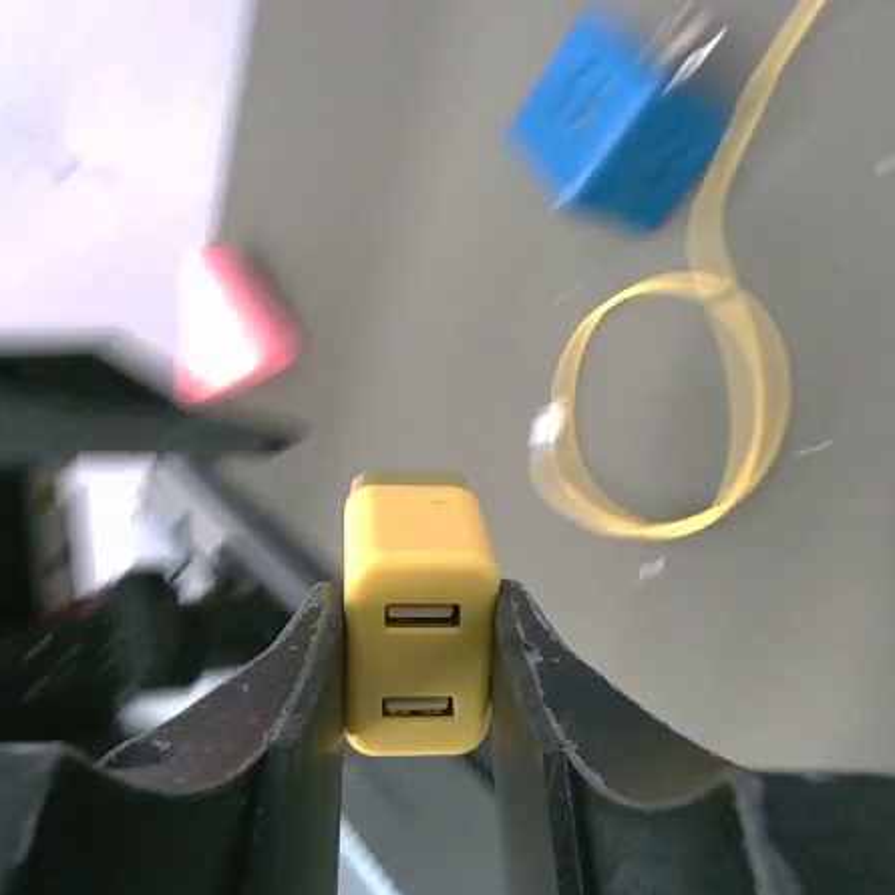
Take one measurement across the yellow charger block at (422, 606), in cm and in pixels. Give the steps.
True size: about 5.5 cm
Edges: (422, 473), (422, 753)
Size in the image = 753 - 473 = 280 px
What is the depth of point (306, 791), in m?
0.080
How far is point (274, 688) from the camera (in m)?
0.093
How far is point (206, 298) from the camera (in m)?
0.630
